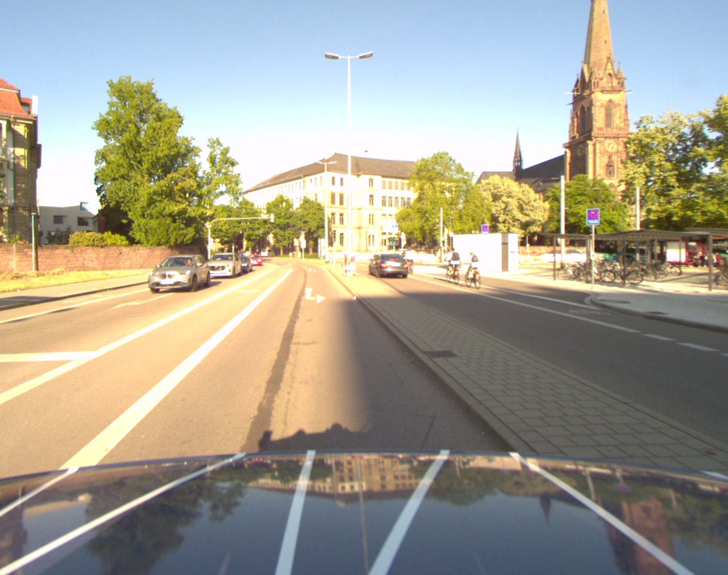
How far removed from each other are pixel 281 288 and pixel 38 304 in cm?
925

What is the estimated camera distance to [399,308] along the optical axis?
10453mm

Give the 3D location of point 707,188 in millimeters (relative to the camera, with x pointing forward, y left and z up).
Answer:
(53893, -41325, 12417)

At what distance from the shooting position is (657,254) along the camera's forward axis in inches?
1595

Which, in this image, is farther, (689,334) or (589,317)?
(589,317)

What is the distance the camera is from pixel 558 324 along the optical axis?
9.57 metres

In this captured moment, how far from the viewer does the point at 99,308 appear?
1197 cm

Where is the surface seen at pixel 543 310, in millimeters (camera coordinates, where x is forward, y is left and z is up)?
(11669, -4745, -585)

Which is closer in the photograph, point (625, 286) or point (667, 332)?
point (667, 332)

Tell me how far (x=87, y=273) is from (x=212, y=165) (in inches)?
958

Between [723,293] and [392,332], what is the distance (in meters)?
17.2

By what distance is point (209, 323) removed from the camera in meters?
9.32

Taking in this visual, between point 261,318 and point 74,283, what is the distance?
15557mm

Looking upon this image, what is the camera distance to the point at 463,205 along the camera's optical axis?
7525 cm

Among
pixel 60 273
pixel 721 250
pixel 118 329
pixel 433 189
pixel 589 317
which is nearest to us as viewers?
pixel 118 329

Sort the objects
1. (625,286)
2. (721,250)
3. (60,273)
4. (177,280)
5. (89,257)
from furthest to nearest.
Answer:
(721,250), (89,257), (60,273), (625,286), (177,280)

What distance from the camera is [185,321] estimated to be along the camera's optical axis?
965 centimetres

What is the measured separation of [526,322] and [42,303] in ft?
50.2

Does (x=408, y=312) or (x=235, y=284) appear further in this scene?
(x=235, y=284)

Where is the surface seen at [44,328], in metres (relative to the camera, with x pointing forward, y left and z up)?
(8.74, 7.81, -1.03)

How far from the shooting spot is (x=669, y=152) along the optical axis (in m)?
60.4

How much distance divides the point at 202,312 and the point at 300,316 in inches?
123

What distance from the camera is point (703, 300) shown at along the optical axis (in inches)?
610
